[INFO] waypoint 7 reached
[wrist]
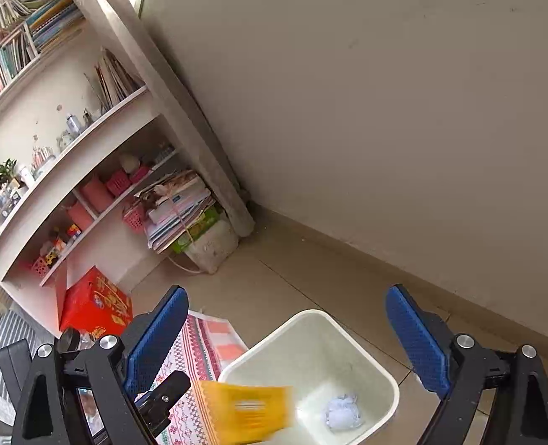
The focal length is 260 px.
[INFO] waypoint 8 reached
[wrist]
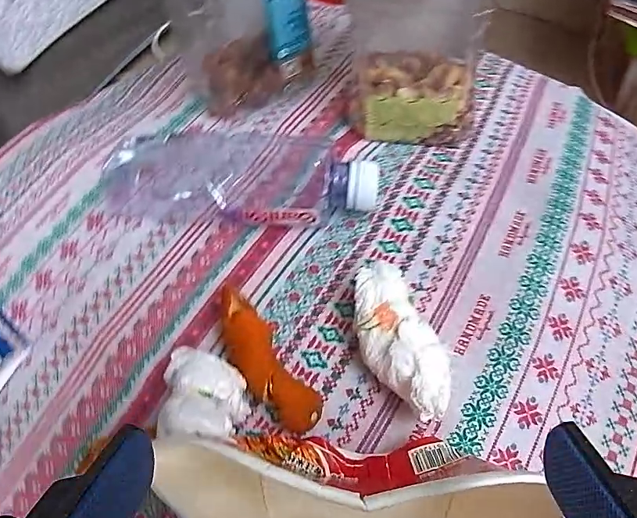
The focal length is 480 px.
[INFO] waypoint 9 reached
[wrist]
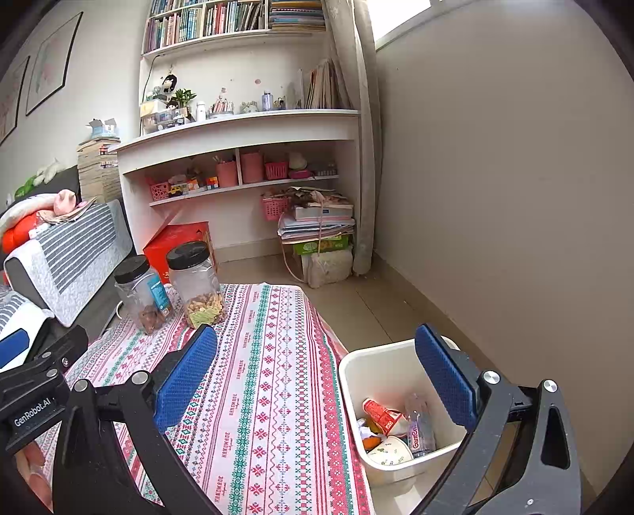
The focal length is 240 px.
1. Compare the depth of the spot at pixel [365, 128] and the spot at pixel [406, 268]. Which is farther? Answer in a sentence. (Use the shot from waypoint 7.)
Checking the spot at pixel [365, 128] against the spot at pixel [406, 268], the farther from the camera turns out to be the spot at pixel [406, 268].
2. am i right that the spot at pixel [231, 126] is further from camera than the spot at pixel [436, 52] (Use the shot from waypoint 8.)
yes
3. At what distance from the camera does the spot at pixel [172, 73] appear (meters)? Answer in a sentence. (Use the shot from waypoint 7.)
The camera sees the spot at pixel [172, 73] at a depth of 0.755 meters.
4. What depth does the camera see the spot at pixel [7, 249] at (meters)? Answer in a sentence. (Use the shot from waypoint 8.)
The spot at pixel [7, 249] is at a depth of 0.332 meters.
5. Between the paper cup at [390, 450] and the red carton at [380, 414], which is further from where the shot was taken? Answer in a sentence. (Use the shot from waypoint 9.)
From the camera's viewpoint, the farther of the red carton at [380, 414] and the paper cup at [390, 450] is the red carton.
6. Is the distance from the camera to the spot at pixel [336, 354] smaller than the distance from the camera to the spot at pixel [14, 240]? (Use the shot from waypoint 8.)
yes
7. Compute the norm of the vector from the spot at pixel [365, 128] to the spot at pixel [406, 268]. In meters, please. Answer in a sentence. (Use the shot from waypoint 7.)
The direct distance between the spot at pixel [365, 128] and the spot at pixel [406, 268] works out to 0.358 meters.
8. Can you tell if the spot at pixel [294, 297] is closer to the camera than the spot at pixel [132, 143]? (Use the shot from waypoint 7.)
yes
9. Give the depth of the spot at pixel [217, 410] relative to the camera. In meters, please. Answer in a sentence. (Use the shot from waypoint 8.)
Seen from the camera, the spot at pixel [217, 410] lies at a depth of 0.214 meters.
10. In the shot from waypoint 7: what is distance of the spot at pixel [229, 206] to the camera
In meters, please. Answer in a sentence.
Seen from the camera, the spot at pixel [229, 206] lies at a depth of 1.012 meters.
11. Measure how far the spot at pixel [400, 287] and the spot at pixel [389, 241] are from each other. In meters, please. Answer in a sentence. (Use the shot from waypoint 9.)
The distance from the spot at pixel [400, 287] to the spot at pixel [389, 241] is 0.209 meters.
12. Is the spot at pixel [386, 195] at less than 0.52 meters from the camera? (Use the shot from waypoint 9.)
no
